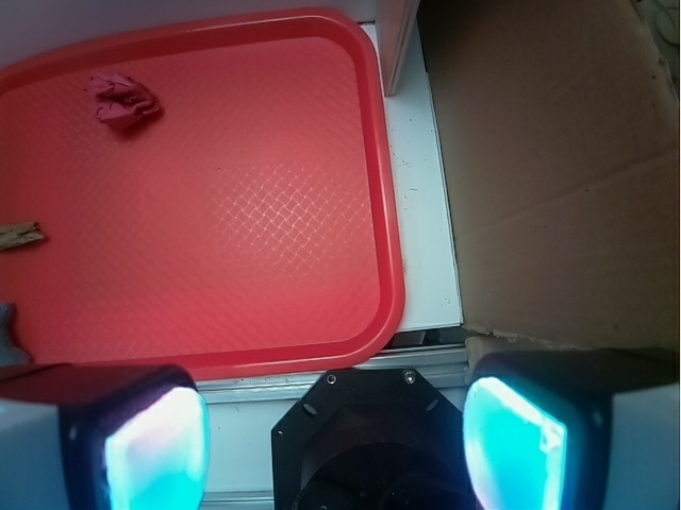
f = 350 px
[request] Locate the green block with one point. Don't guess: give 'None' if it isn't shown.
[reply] None
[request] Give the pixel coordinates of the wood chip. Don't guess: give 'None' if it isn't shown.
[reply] (19, 235)
